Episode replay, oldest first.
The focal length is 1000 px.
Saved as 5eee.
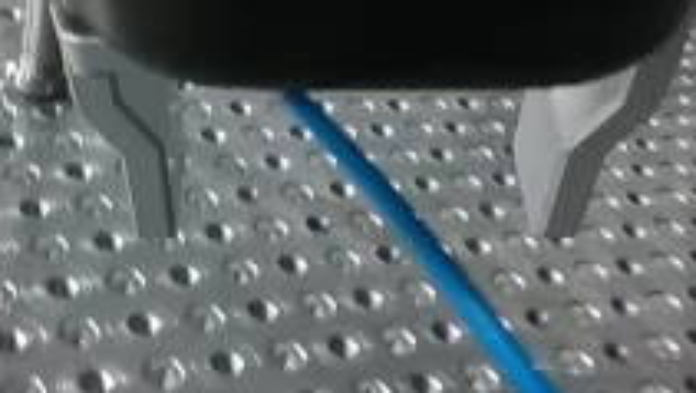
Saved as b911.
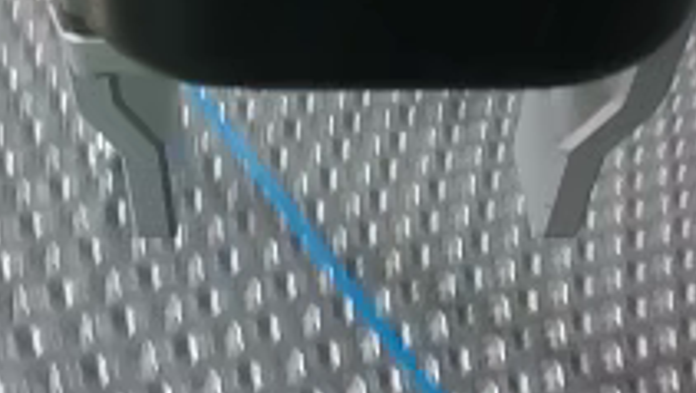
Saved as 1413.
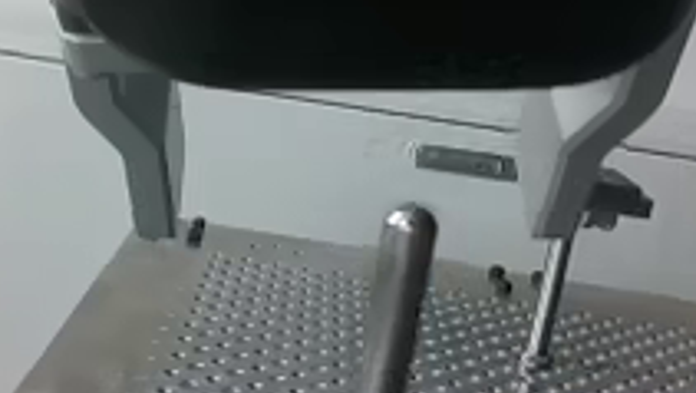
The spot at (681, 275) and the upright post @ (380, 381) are 103.7 centimeters apart.
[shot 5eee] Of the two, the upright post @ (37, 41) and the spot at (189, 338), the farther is the upright post @ (37, 41).
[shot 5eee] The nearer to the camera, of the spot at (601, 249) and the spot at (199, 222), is the spot at (199, 222).
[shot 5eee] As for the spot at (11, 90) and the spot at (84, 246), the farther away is the spot at (11, 90).
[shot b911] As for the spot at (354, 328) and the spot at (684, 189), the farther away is the spot at (684, 189).
